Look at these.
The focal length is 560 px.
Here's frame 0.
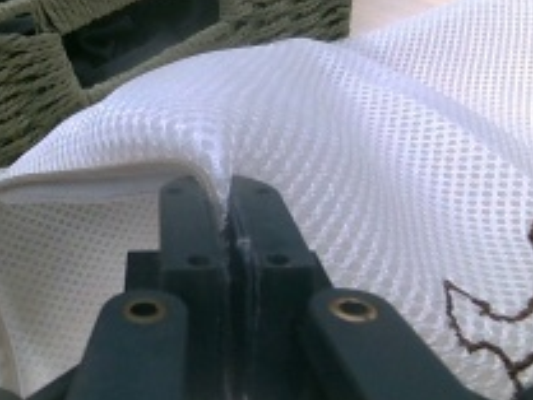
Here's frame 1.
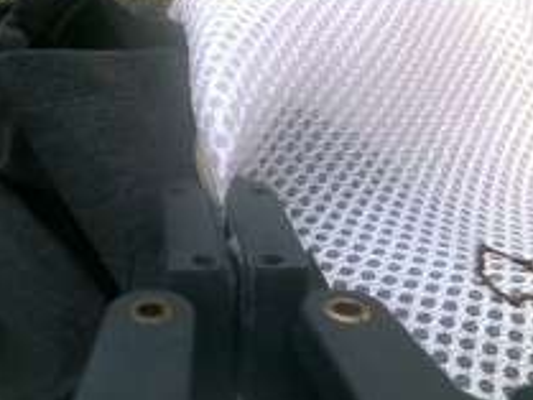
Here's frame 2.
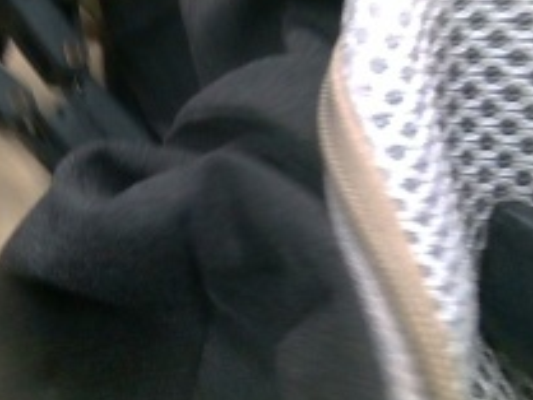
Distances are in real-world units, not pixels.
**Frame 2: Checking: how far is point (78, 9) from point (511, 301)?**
Somewhere around 5.2 inches.

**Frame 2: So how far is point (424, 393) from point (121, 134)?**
~4.8 inches

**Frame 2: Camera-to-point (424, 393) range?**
About 3.4 inches from the camera.

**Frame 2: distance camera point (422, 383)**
Maybe 3.4 inches.

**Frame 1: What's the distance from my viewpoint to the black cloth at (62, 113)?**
4.6 inches.

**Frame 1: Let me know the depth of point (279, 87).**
5.9 inches or so.

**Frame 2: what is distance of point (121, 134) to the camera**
About 6.8 inches from the camera.

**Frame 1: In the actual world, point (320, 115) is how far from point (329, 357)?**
Roughly 4.1 inches.

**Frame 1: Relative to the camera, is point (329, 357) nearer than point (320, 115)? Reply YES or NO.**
YES

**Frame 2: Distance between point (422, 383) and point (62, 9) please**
5.2 inches

